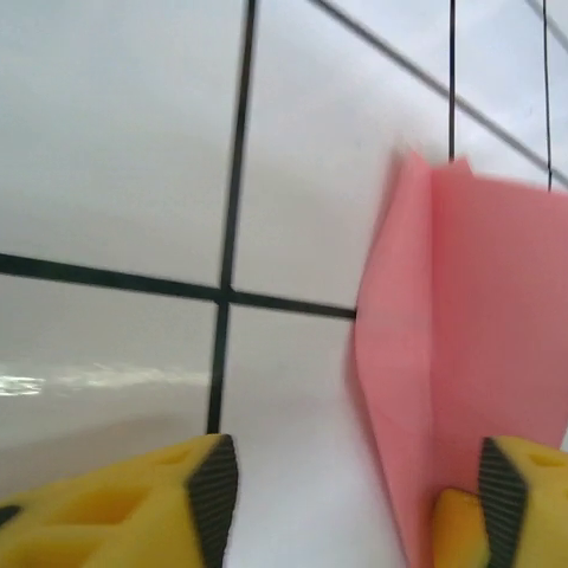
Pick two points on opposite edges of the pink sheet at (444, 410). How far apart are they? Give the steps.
Real size ≈ 12.9 cm
Opposite edges: (401, 539), (521, 185)
Apparent size = √((521 - 401)² + (539 - 185)²) = 374 px
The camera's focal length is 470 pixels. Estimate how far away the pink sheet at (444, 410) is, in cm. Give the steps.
Depth = focal length · real size / apparent size = 470 · 12.9 / 374 = 16.2 cm
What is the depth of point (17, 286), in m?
0.088
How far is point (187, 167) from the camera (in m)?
0.115
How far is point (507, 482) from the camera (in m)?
0.078
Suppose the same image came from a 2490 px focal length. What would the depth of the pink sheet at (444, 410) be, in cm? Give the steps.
Depth = focal length · real size / apparent size = 2490 · 12.9 / 374 = 85.9 cm
